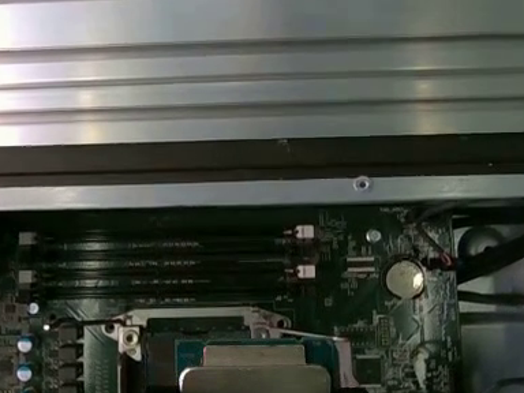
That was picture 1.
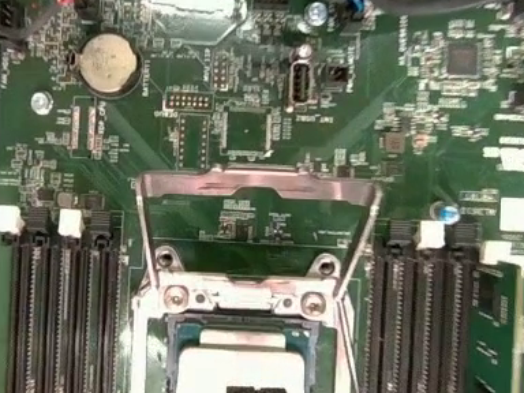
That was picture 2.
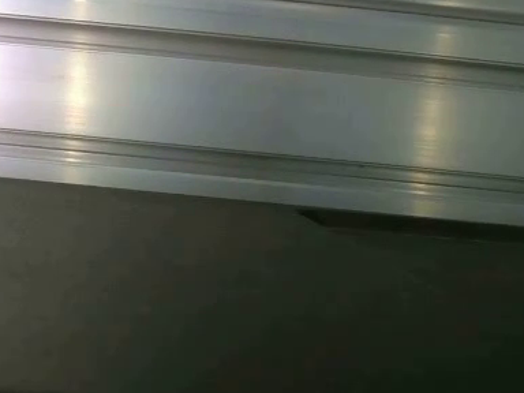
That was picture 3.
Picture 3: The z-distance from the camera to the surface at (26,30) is 18.7 cm.
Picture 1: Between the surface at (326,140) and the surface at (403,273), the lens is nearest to the surface at (326,140).
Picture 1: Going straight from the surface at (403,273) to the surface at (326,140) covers 16.5 cm.
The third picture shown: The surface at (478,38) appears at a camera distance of 19.8 cm.
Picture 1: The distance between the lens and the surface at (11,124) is 32.2 cm.
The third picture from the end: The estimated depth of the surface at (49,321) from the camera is 28.9 cm.
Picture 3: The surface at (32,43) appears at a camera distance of 18.8 cm.
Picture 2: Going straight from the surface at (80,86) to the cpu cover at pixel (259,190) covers 7.3 cm.
